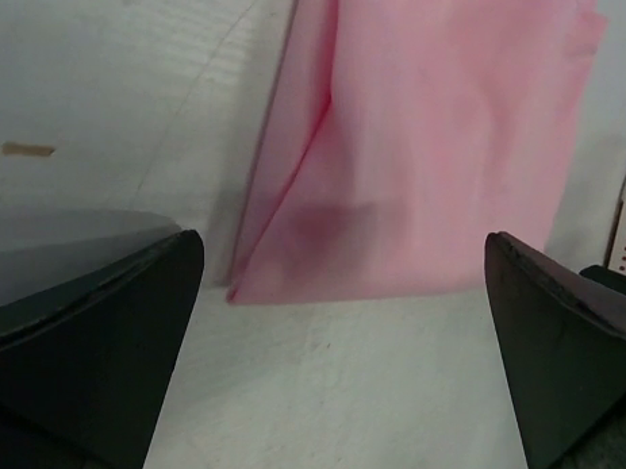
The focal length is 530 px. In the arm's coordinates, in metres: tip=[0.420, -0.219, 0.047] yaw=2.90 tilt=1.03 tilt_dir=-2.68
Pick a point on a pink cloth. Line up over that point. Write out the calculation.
Pink cloth: at (448, 27)
Spot straight below the gripper: (278, 219)
Offset right in the image ≈ 0.091 m
Offset up in the image ≈ 0.055 m
Image right, in the arm's axes = (cos(yaw), sin(yaw)) = (cos(2.90), sin(2.90)) = (-0.971, 0.239)
Image up, in the arm's axes = (-sin(yaw), cos(yaw)) = (-0.239, -0.971)
Move = offset right * image right + offset up * image up = 0.091 * (-0.971, 0.239) + 0.055 * (-0.239, -0.971) = (-0.102, -0.032) m
Goal = tip + move = (0.420, -0.219) + (-0.102, -0.032) = (0.318, -0.251) m
Distance to move = sqrt((-0.102)^2 + (-0.032)^2) = 0.107 m
Lined up already (within 0.02 m)? 0.107 >= 0.02, so no
